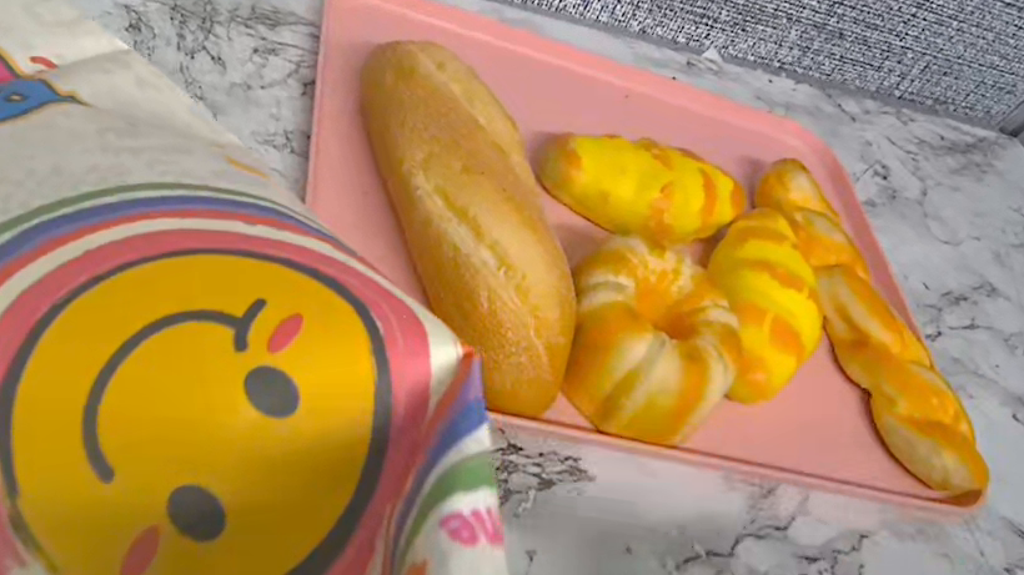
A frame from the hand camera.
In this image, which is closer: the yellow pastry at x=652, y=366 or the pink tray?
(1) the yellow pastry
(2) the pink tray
1
